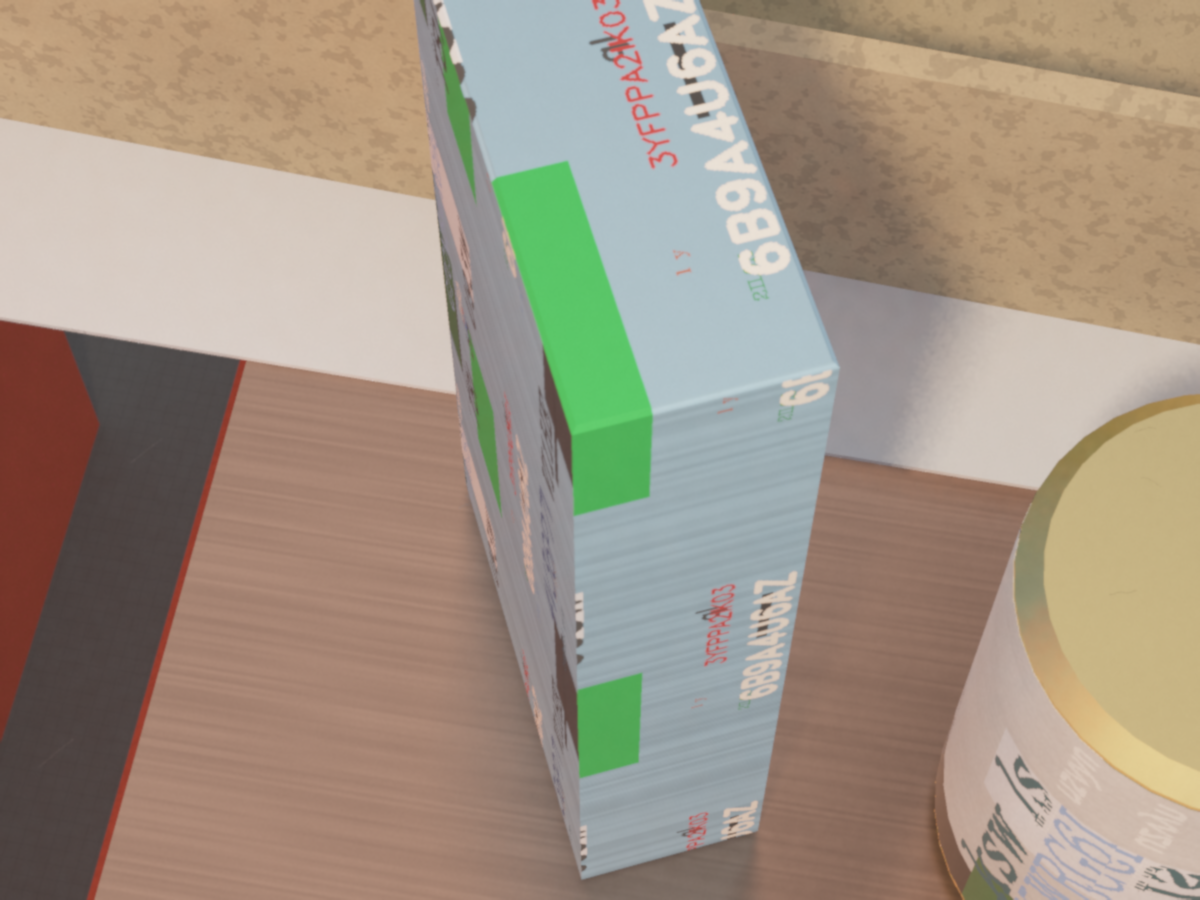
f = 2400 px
Point (650, 164) sits 323 mm from the camera.
Judging by eye, the box located at (627, 400) is 306 mm from the camera.
The camera is separated from point (445, 174) by 383 mm.
The photo places point (954, 154) at a depth of 481 mm.
Point (224, 674) lies at roughly 487 mm from the camera.
Taking depth into account, point (534, 704) and the box located at (627, 400) are 176 mm apart.
